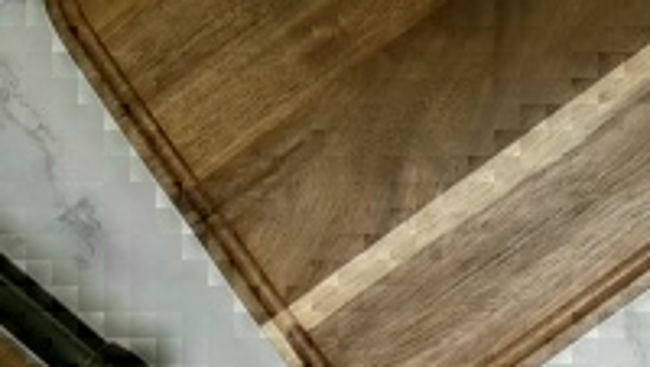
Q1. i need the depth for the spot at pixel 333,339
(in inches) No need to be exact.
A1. It's about 19 inches away.

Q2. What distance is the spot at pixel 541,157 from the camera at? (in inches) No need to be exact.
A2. Its depth is about 18 inches.

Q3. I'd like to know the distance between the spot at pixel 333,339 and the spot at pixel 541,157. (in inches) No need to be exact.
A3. approx 5 inches

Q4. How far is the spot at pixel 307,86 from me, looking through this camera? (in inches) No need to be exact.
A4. Estimated at 19 inches.

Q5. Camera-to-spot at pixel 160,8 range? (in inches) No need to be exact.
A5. Roughly 19 inches.

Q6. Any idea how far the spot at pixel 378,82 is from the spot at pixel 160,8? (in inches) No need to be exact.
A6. The distance is about 4 inches.

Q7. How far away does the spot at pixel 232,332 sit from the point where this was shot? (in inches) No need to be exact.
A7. The camera is 20 inches from the spot at pixel 232,332.

